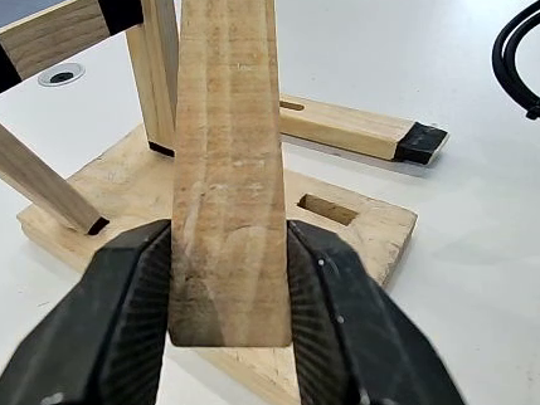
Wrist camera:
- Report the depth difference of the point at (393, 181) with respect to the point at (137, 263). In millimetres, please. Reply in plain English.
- 235 millimeters, approximately.
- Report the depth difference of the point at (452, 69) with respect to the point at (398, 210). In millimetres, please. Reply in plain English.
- 175 millimeters, approximately.
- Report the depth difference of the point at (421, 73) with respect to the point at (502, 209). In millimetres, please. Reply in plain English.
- 136 millimeters, approximately.
